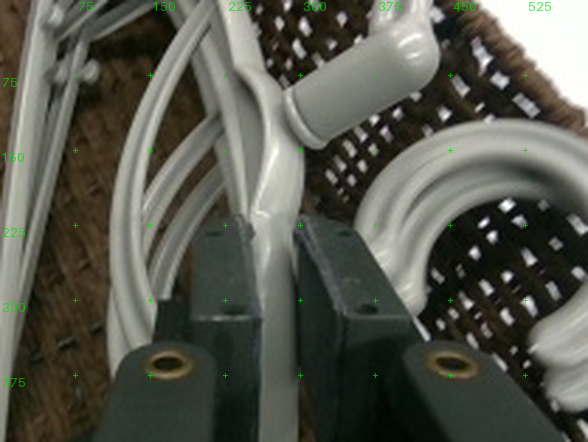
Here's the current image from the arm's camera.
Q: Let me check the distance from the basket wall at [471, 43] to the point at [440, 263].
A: Around 7.8 cm.
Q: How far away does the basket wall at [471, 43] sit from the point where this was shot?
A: 17.5 cm or so.
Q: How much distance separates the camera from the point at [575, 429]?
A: Approximately 19.2 cm.
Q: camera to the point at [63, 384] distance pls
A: 20.0 cm, roughly.
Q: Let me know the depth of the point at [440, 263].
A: Approximately 22.0 cm.
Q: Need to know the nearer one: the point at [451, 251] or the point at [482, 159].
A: The point at [482, 159] is closest.
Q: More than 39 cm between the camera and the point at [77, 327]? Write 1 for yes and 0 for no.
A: 0
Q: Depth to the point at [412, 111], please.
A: About 20.4 cm.
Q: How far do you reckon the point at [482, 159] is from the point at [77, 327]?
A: About 14.5 cm.
